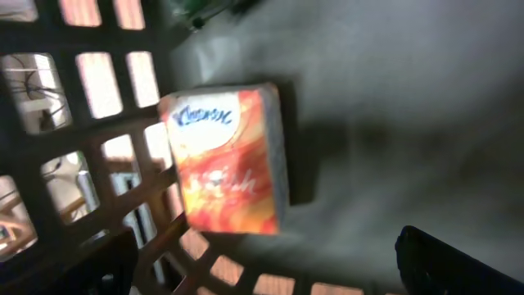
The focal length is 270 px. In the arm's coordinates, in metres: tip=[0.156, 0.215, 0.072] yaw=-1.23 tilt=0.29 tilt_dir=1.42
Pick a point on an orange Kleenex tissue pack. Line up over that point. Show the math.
Orange Kleenex tissue pack: pixel (229, 160)
Spot straight below the gripper: (280, 195)
Gap right in the picture ≈ -0.023 m
Gap up in the picture ≈ 0.018 m
Picture right, in the arm's axes = (cos(yaw), sin(yaw)) = (cos(-1.23), sin(-1.23)) = (0.334, -0.942)
Picture up, in the arm's axes = (-sin(yaw), cos(yaw)) = (0.942, 0.334)
Move = gap right × picture right + gap up × picture up = -0.023 × (0.334, -0.942) + 0.018 × (0.942, 0.334) = (0.009, 0.028) m
Target = tip + move = (0.156, 0.215) + (0.009, 0.028) = (0.165, 0.243) m
Length of the move = √(0.009² + 0.028²) = 0.029 m
Lined up to begin with (within 0.02 m)? 0.029 ≥ 0.02, so no
